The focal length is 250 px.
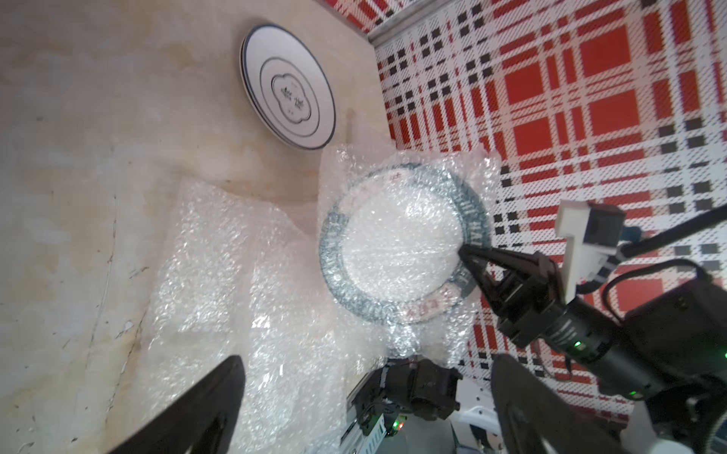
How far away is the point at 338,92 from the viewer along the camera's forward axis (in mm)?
545

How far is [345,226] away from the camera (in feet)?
0.961

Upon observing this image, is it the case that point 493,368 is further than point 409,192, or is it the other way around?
point 409,192

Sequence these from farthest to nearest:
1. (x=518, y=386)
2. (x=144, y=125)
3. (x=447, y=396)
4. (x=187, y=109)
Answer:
(x=447, y=396) → (x=187, y=109) → (x=144, y=125) → (x=518, y=386)

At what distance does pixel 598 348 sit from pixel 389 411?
39.8 cm

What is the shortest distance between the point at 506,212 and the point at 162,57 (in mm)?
695

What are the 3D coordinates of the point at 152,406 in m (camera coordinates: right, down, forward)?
(-0.197, 0.157, 0.234)

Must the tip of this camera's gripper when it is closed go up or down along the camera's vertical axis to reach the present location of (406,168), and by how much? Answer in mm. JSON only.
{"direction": "up", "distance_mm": 106}

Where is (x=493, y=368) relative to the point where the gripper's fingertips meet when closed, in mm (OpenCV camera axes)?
(47, 0, 0)

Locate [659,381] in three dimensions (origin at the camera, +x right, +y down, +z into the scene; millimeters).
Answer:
(265, 134, 230)

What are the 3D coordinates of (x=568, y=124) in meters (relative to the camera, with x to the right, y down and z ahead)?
(0.439, -0.204, 0.555)

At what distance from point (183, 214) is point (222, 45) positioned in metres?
0.223

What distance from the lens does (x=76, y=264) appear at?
0.685 ft

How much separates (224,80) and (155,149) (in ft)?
0.435

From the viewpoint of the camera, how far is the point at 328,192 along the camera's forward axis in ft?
0.896

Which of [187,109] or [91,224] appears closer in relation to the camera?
[91,224]

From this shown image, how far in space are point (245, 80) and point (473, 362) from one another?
0.832 meters

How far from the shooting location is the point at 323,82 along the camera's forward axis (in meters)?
0.481

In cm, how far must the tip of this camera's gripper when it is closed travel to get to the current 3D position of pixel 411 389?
43.7

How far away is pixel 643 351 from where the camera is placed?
0.232 metres

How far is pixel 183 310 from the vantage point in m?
0.263

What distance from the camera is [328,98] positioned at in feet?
1.607

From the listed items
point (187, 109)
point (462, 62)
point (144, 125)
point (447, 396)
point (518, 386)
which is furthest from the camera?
point (462, 62)

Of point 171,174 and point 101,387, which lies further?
point 171,174

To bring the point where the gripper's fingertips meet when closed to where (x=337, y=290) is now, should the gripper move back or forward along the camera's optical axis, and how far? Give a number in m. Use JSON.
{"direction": "forward", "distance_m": 0.224}

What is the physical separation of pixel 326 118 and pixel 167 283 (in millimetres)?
353

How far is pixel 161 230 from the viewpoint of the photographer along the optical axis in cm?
25.7
